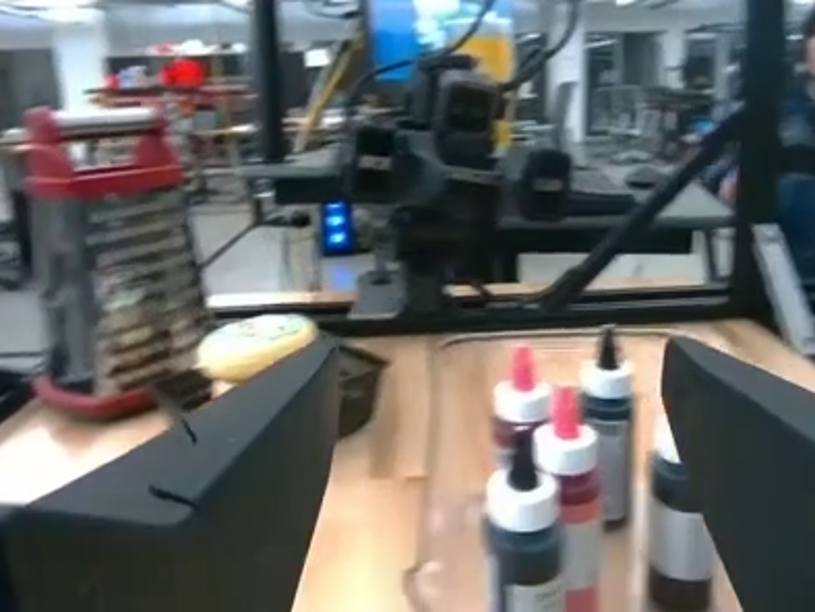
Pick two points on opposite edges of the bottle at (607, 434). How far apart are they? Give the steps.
Real span ≈ 12.0 cm
Edges: (607, 327), (607, 528)
Span in pixels = 528 − 327 = 201 px
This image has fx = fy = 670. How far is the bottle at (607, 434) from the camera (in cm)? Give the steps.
Distance from the camera = focal length × real span ÷ span in pixels = 670 × 12.0 ÷ 201 = 40.0 cm
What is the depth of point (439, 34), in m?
1.168
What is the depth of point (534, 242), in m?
1.025
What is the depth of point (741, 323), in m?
0.732
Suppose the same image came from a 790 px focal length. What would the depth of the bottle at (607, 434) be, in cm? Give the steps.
Distance from the camera = focal length × real span ÷ span in pixels = 790 × 12.0 ÷ 201 = 47.2 cm
